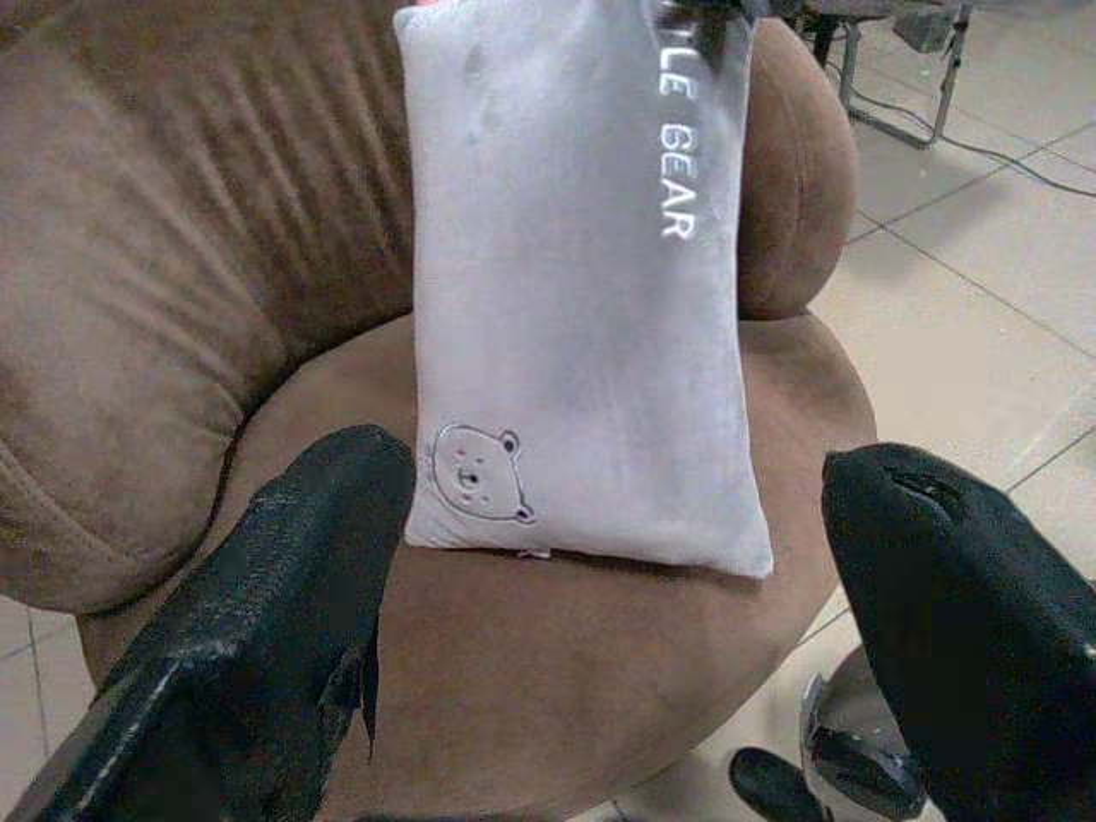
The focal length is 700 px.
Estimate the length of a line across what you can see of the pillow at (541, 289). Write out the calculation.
Physical size ~ 22.7 cm
Endpoints: (414, 293), (734, 285)
Size in pixels = sqrt((734 - 414)**2 + (293 - 285)**2) = 320 px
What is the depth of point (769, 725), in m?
0.90
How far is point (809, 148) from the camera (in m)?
0.68
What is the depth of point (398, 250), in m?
0.74
